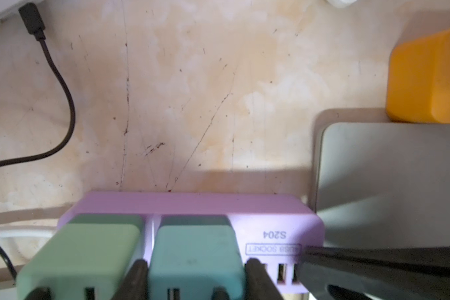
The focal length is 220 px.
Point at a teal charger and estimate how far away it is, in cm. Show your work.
Location: (197, 262)
Opposite edges: (148, 272), (244, 272)
Apparent size = 244 − 148 = 96 px
Physical size ≈ 3.7 cm
Distance = focal length × physical size ÷ apparent size = 220 × 3.7 ÷ 96 = 8.5 cm
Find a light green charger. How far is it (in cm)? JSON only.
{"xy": [84, 259], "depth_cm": 9.4}
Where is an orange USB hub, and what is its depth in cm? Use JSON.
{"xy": [448, 70], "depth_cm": 12.2}
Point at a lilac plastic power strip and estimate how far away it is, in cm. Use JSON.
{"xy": [276, 225], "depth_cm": 13.2}
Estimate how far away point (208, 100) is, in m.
0.154
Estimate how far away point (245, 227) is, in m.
0.132
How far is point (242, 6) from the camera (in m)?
0.146
